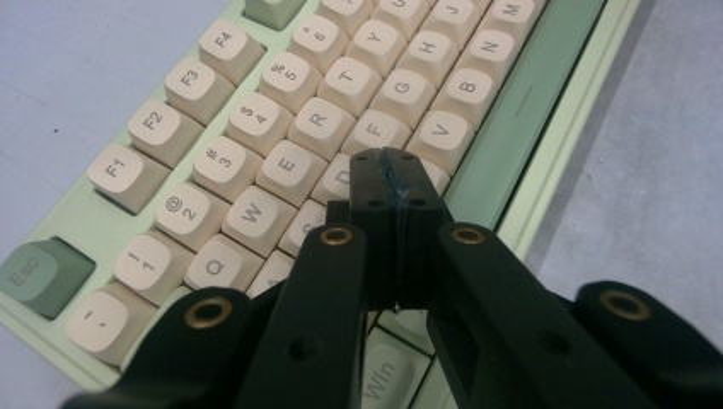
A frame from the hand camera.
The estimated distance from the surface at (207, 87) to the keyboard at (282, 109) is 3 cm.
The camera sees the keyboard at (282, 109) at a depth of 12 cm.
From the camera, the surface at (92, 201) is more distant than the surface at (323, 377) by 7 cm.
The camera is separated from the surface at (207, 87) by 12 cm.
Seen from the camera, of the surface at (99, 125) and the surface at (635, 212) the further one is the surface at (99, 125).
